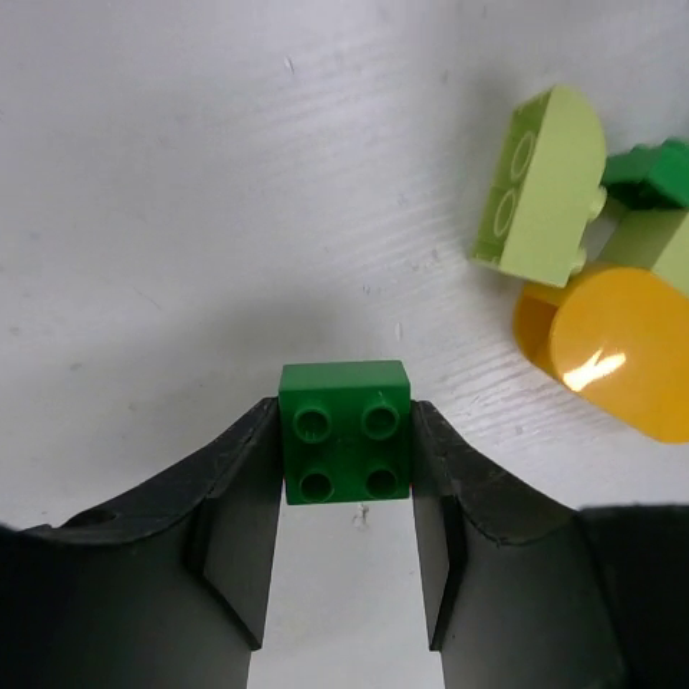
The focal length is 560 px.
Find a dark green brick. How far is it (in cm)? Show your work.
Position in the image: (345, 412)
Endpoints: (342, 362), (350, 501)
Size in pixels = sqrt((350 - 342)^2 + (501 - 362)^2) = 139 px
Physical size: about 3.5 cm
Distance = focal length * physical size / size in pixels = 560 * 3.5 / 139 = 14.1 cm
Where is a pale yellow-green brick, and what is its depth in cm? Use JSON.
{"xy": [676, 244], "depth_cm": 14.8}
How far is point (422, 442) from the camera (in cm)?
11.5
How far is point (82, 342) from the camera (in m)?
0.171
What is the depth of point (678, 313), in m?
0.151
